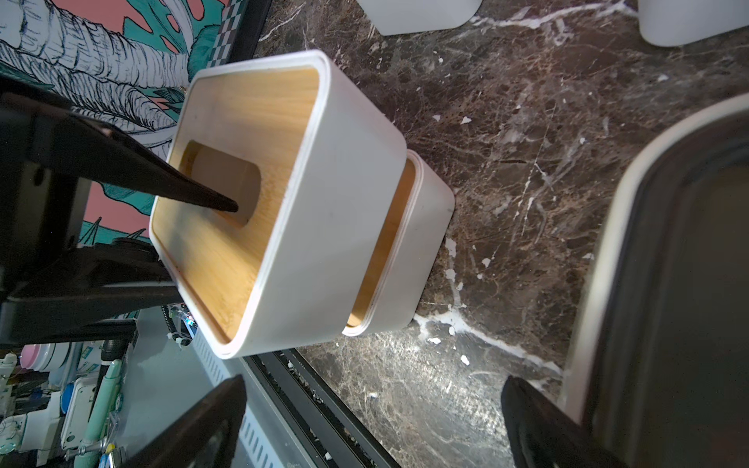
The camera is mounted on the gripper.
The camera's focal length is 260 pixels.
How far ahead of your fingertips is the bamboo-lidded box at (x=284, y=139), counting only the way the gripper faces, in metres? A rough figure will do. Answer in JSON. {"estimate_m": 0.05}
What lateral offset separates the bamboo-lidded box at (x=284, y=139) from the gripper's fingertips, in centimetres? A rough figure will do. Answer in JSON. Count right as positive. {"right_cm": -4}
